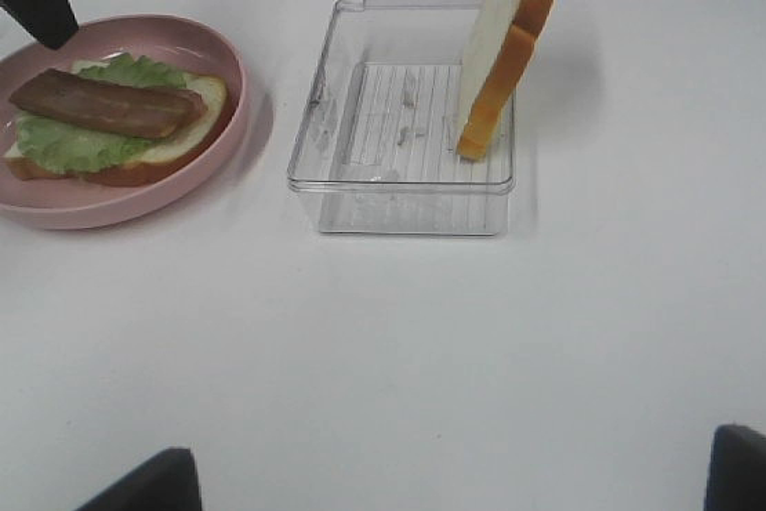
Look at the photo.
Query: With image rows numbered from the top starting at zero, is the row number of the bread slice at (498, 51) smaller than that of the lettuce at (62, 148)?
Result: yes
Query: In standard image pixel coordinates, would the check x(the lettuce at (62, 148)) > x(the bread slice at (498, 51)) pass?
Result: no
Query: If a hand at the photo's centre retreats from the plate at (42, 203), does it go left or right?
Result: right
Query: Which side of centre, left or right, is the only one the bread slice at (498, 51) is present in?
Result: right
